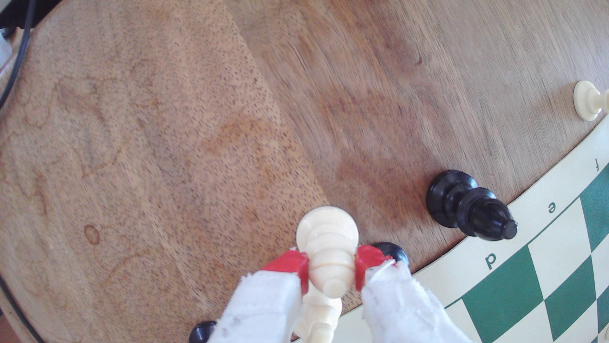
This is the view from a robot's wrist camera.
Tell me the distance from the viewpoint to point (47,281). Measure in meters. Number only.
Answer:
0.131
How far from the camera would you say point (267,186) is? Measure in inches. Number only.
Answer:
5.1
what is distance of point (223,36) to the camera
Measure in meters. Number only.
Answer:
0.119
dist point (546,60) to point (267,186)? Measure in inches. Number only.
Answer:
4.8
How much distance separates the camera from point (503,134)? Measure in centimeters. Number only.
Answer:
13.3
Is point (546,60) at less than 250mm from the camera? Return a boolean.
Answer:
true
